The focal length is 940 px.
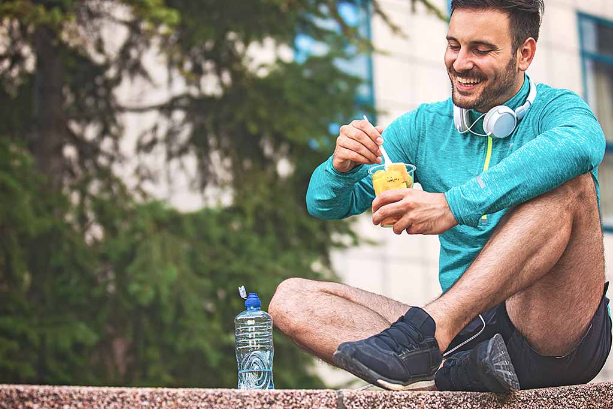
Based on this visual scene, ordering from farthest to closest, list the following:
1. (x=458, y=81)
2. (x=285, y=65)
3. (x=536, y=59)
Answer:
(x=536, y=59) → (x=285, y=65) → (x=458, y=81)

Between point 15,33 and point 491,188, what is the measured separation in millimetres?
5075

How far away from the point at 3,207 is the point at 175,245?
1183 mm

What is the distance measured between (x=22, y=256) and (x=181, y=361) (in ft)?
4.25

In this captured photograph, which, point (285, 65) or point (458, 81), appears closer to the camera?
point (458, 81)

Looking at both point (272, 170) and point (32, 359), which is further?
point (272, 170)

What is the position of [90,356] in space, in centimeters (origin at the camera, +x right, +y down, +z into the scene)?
(-145, 102, 637)

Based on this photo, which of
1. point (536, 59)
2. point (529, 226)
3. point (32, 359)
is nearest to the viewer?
point (529, 226)

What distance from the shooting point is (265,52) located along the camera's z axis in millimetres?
9529

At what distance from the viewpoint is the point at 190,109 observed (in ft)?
24.0

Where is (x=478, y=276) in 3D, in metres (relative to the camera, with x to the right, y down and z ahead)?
(0.46, 0.19, 2.50)

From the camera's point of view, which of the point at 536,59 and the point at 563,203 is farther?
the point at 536,59

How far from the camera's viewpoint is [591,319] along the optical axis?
9.20 feet

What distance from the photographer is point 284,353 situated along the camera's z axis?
690 cm

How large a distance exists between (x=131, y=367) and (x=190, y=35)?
2453mm

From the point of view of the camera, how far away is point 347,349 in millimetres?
2396

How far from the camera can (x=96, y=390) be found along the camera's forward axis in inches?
78.8

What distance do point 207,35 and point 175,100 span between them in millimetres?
710

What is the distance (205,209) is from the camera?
22.4 ft

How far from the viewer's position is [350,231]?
7075 millimetres

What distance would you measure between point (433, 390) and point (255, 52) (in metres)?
6.89

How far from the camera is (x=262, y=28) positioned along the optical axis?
6.95 m

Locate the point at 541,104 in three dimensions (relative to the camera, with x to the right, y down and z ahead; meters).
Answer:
(0.75, -0.32, 2.99)
